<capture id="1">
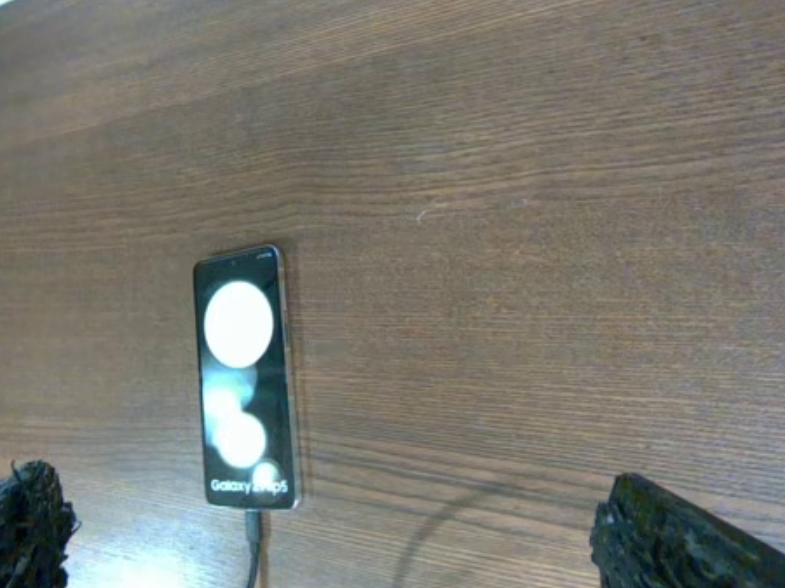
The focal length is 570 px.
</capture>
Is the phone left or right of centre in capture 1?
Left.

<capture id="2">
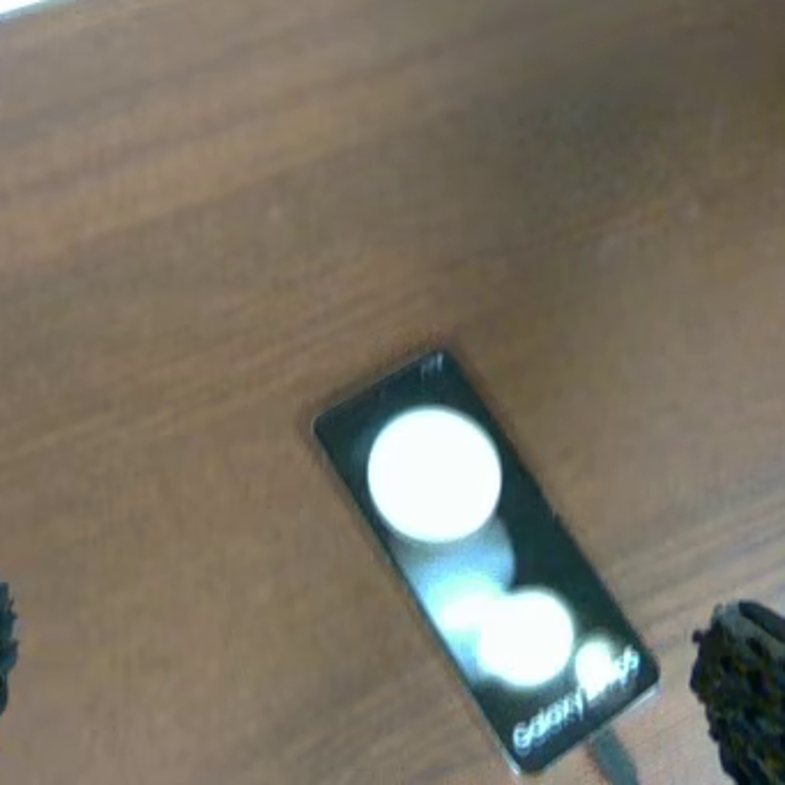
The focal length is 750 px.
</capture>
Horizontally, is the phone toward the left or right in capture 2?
Right.

